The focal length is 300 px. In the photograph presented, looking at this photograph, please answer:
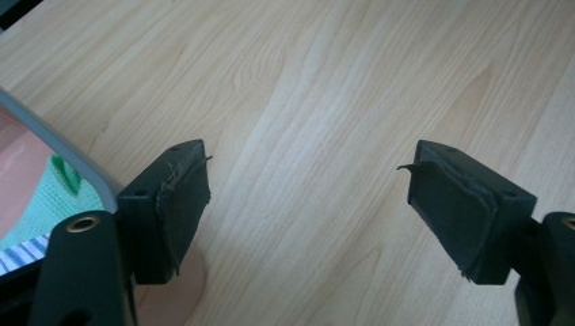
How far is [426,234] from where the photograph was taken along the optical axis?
0.533 ft

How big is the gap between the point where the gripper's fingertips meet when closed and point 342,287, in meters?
0.083

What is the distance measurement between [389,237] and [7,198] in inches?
11.06

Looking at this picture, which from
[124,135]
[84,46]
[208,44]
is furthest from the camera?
[84,46]

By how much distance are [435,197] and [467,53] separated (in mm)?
169

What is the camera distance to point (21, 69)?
307 mm

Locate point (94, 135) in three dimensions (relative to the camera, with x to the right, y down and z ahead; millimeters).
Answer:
(-162, -24, 245)

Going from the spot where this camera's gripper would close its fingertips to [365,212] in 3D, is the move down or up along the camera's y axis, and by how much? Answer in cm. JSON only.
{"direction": "down", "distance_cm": 2.7}

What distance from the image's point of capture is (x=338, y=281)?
0.528ft

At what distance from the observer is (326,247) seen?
170mm

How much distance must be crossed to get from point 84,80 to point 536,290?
0.345 m

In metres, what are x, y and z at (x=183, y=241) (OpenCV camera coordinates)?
(-0.030, 0.022, 0.083)

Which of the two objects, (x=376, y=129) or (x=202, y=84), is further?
(x=202, y=84)

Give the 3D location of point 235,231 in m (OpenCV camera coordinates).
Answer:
(-0.033, 0.043, 0.185)

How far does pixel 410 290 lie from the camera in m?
0.153

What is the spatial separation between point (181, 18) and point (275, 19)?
10.2cm

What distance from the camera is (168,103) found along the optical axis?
0.244m

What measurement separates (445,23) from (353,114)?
0.108m

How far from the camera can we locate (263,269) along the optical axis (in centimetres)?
17.1

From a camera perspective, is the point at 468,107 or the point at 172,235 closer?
the point at 172,235

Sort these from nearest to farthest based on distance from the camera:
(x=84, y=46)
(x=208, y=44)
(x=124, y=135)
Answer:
(x=124, y=135) < (x=208, y=44) < (x=84, y=46)

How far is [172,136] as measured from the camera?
0.228 metres

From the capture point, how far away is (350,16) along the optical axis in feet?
0.811

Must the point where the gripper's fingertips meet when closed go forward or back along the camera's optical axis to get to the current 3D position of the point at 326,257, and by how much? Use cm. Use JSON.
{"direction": "forward", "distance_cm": 5.6}

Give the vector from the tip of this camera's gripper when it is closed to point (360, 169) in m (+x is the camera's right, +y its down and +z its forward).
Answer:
(0.036, 0.002, 0.075)

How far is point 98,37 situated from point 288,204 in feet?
0.926
